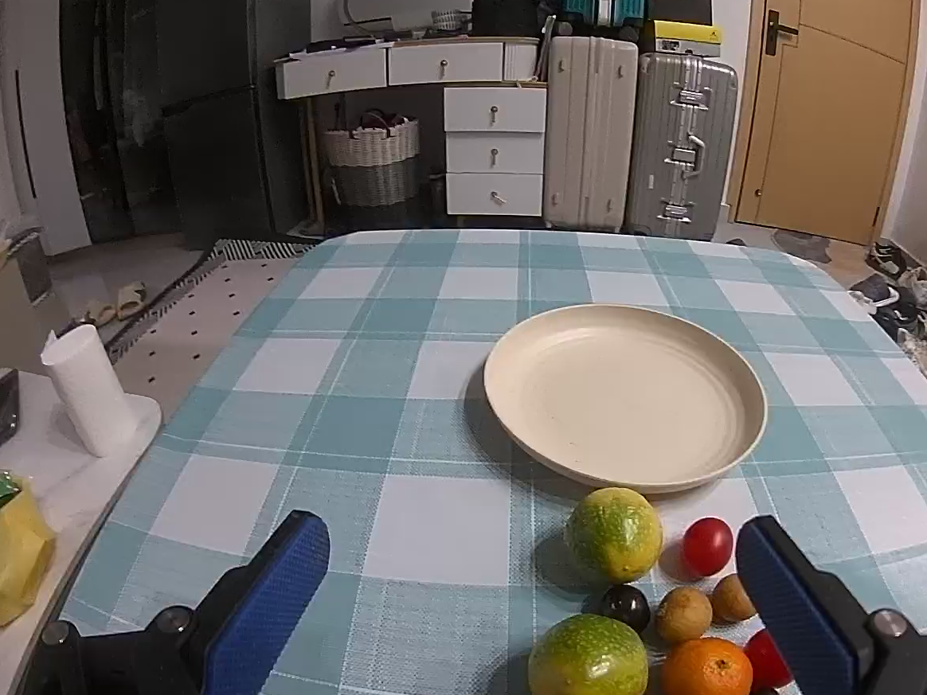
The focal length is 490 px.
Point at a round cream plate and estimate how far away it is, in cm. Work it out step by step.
Position in the image: (617, 395)
Edge pixels: (484, 376), (765, 418)
Apparent span = √((765 − 484)² + (418 − 376)²) = 284 px
True span ≈ 19.5 cm
Depth = focal length × true span / apparent span = 490 × 19.5 / 284 = 33.6 cm
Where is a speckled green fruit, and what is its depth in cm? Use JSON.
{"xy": [586, 671], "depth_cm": 15.1}
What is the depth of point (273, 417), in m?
0.322
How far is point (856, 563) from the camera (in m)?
0.232
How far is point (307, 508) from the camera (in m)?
0.260
